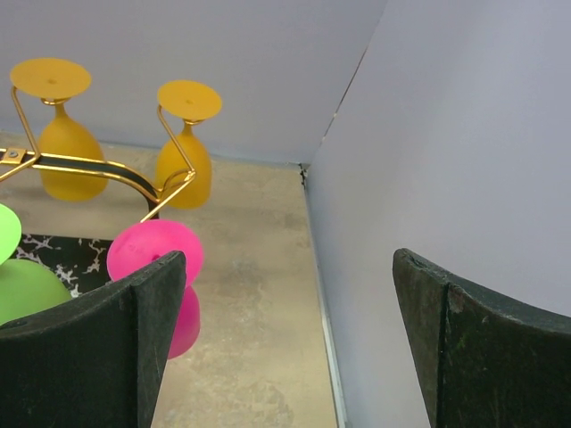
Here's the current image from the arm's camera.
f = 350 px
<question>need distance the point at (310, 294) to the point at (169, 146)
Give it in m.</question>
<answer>Around 0.361 m</answer>
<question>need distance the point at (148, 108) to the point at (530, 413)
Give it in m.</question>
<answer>Around 0.745 m</answer>
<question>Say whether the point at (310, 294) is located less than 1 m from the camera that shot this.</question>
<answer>Yes</answer>
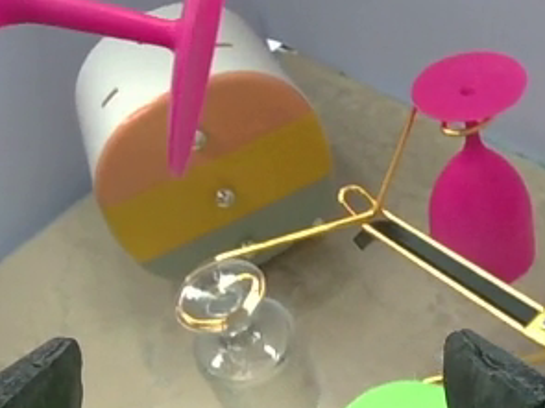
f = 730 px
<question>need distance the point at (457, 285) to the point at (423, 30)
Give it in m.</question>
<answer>Around 0.524 m</answer>
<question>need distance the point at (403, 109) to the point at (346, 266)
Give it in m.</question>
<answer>Around 0.256 m</answer>
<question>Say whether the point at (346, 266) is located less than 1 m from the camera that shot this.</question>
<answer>Yes</answer>
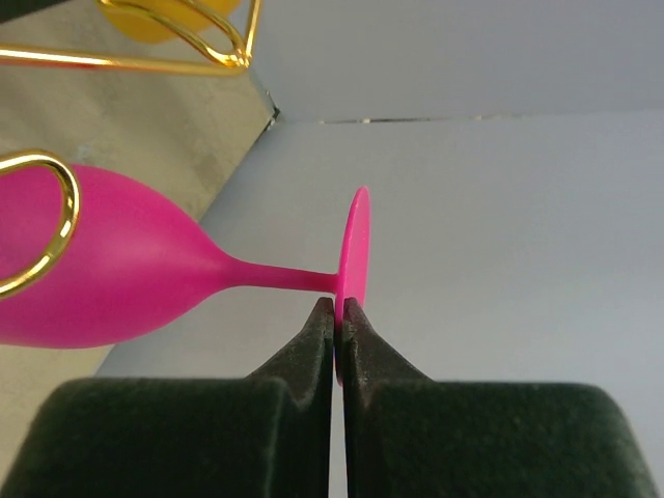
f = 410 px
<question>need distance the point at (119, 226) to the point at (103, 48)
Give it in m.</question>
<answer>Around 0.344 m</answer>
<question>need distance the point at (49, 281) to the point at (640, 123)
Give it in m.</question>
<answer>Around 0.561 m</answer>
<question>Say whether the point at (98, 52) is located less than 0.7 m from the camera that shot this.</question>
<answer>Yes</answer>
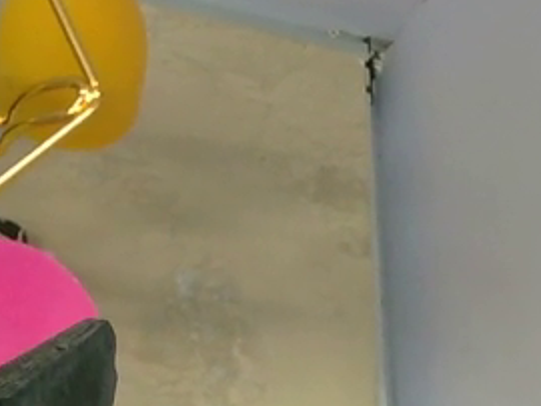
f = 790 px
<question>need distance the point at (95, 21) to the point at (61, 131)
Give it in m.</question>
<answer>Around 0.129 m</answer>
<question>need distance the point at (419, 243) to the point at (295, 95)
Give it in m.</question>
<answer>Around 0.173 m</answer>
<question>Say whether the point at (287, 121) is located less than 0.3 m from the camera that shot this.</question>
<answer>No</answer>
